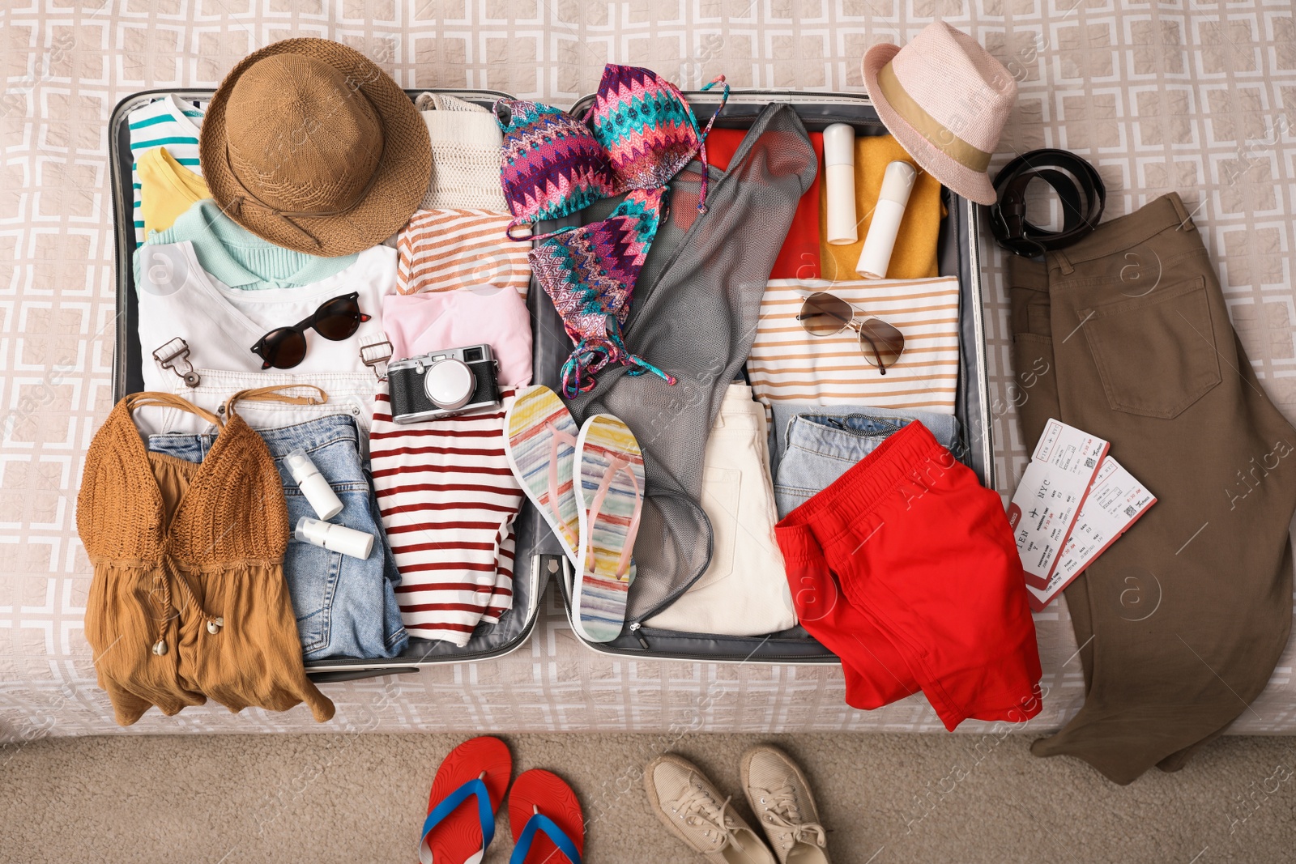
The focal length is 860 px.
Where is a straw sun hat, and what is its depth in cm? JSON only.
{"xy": [314, 148], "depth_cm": 88.2}
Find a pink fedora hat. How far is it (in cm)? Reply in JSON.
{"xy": [944, 104], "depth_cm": 94.5}
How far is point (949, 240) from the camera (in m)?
1.015
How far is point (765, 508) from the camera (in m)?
0.943
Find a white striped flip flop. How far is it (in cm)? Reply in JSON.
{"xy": [606, 526], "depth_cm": 89.6}
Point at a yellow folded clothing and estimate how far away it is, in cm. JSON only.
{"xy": [866, 200], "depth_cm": 102.8}
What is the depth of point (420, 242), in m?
0.969
